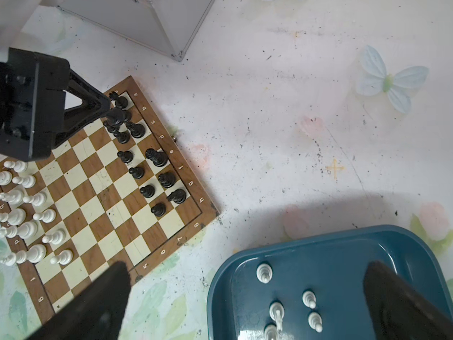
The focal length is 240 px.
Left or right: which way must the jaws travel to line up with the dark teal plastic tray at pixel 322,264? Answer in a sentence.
The dark teal plastic tray lies to the gripper's right.
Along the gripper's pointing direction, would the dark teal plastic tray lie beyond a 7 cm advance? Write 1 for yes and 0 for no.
1
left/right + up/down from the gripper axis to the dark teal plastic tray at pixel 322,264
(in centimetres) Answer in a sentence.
The sideways and vertical offset from the gripper's axis to the dark teal plastic tray at pixel 322,264 is 9.9 cm right and 18.8 cm down.
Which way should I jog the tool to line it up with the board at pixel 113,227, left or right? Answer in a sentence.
The board at pixel 113,227 is positioned to the gripper's left.
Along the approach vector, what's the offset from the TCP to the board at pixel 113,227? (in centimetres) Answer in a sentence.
For the fingertips to be even with the board at pixel 113,227, the arm must advance 17.2 cm.
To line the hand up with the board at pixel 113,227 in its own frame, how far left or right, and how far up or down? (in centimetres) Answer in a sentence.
To line the gripper up with the board at pixel 113,227 in its own frame, it should move 17.1 cm left and 15.4 cm down.
